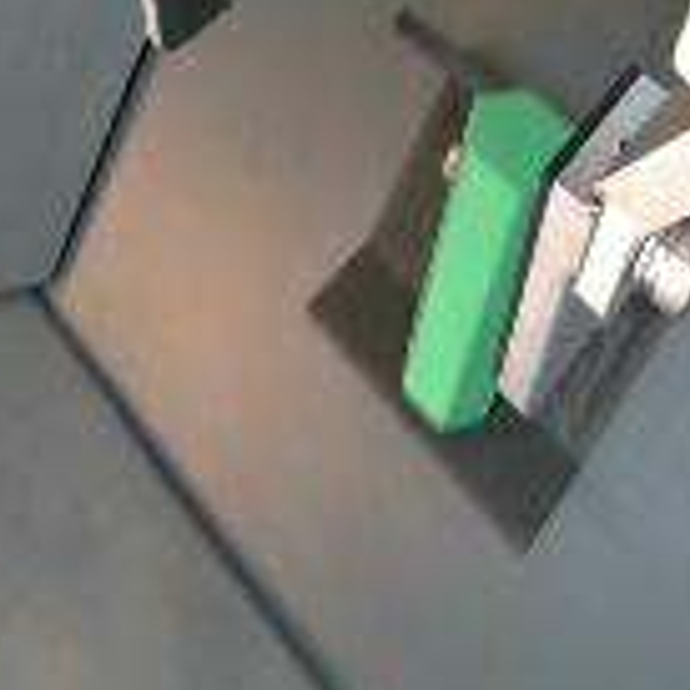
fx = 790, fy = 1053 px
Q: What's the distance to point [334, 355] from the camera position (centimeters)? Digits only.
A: 38.4
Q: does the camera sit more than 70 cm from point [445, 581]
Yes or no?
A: no
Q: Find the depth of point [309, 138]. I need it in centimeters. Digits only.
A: 38.3
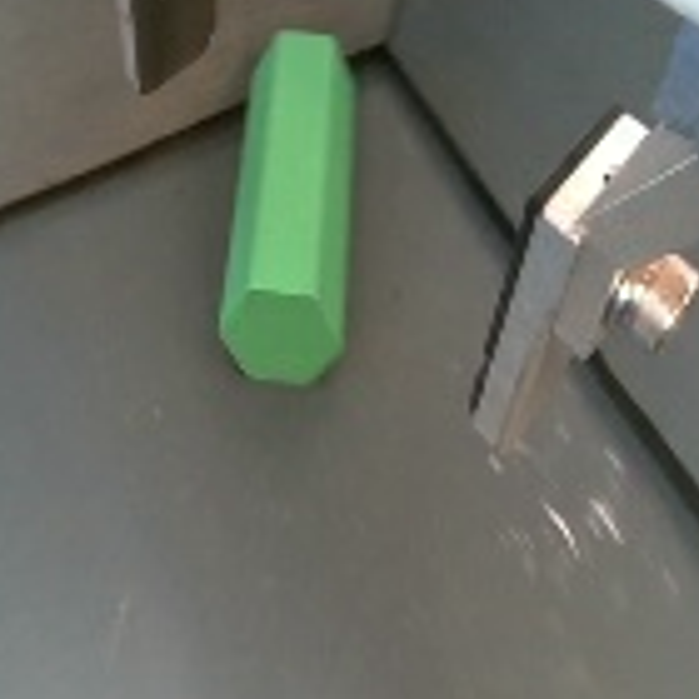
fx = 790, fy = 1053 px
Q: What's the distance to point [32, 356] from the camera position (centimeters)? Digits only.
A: 26.6
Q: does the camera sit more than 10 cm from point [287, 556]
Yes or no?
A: yes
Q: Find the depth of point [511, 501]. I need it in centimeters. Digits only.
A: 26.1
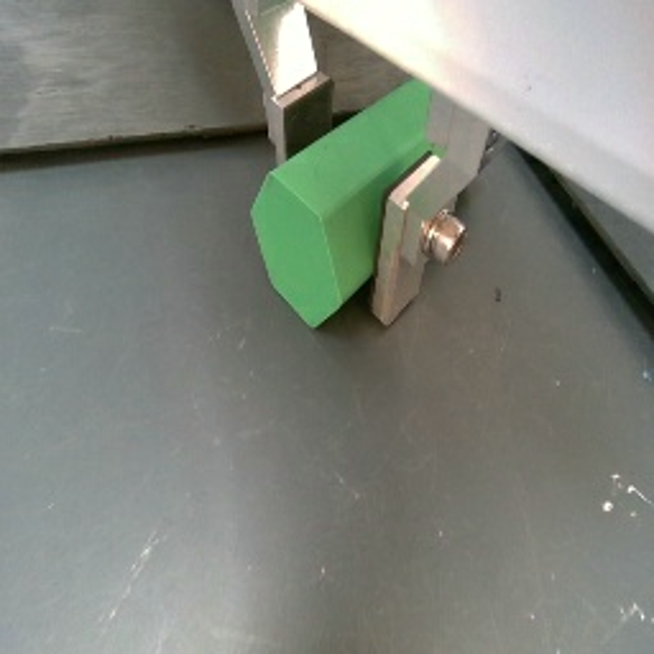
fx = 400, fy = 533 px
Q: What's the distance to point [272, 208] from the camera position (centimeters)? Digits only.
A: 12.3
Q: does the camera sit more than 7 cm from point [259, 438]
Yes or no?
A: yes
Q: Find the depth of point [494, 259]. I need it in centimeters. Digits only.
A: 16.0
